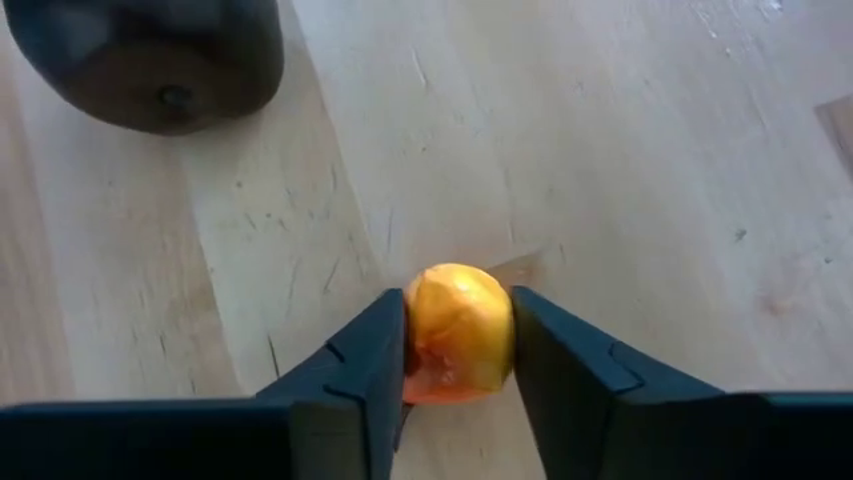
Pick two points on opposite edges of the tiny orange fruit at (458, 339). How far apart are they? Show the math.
True size ≈ 3.0 cm
Edges: (458, 400), (460, 264)
Size in the image = √((460 − 458)² + (400 − 264)²) = 136 px
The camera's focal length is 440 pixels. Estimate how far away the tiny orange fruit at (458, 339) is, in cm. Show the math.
Depth = focal length × true size ÷ size in the image = 440 × 3.0 ÷ 136 = 9.7 cm
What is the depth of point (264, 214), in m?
0.125
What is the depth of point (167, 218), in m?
0.126
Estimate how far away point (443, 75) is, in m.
0.129
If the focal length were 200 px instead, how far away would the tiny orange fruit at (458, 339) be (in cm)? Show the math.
Depth = focal length × true size ÷ size in the image = 200 × 3.0 ÷ 136 = 4.4 cm
